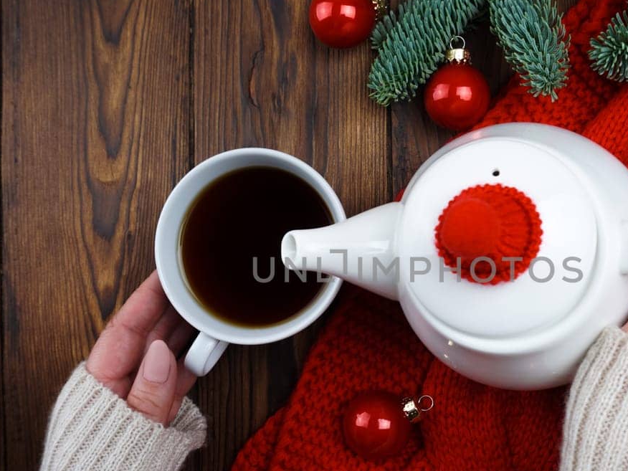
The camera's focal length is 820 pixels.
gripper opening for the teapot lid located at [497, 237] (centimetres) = 8
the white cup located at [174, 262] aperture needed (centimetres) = 10
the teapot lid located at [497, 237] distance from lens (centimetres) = 30
